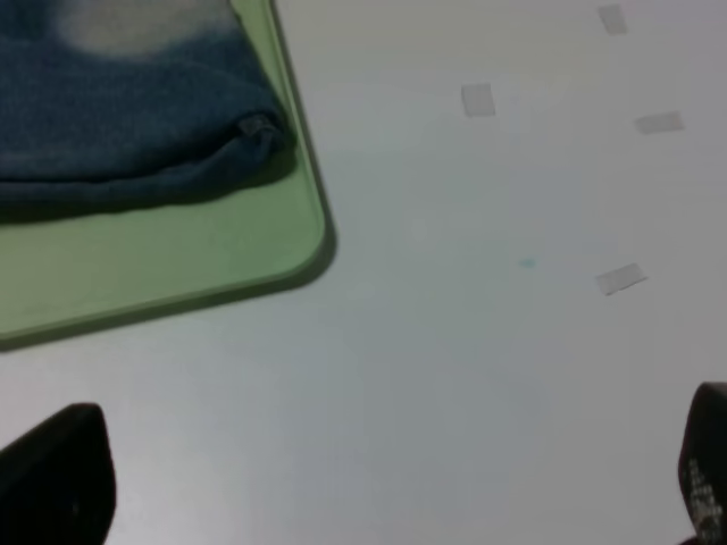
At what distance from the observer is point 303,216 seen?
0.423 m

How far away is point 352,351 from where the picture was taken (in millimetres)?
384

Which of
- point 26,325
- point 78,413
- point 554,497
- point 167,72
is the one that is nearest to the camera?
point 78,413

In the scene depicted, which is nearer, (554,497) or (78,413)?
(78,413)

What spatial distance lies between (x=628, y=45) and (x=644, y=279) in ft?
0.634

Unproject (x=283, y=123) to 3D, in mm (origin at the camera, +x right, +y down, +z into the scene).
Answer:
(-51, -93, 443)

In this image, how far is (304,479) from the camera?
349 mm

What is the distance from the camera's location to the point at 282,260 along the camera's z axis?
0.407 metres

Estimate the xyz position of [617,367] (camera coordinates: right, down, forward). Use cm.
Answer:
(13.8, 5.3, 37.6)

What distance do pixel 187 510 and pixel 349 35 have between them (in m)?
0.345

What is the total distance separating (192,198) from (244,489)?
0.183 meters

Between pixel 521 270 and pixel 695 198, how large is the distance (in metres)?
0.123

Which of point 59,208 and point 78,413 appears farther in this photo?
point 59,208

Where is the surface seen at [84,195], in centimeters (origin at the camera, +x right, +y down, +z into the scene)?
(-16.7, -4.4, 41.7)

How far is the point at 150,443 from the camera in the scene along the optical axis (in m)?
0.359

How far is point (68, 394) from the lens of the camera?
37.4cm

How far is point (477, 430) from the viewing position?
0.360 m

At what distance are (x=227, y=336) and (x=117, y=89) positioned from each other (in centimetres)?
18.0

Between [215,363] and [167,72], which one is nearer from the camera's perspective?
[215,363]

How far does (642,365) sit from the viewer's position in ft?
1.237

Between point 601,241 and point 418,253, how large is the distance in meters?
0.110

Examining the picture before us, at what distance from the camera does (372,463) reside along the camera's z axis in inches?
13.87

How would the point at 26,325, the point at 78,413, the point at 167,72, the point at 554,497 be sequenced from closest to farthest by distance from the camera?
the point at 78,413 → the point at 554,497 → the point at 26,325 → the point at 167,72
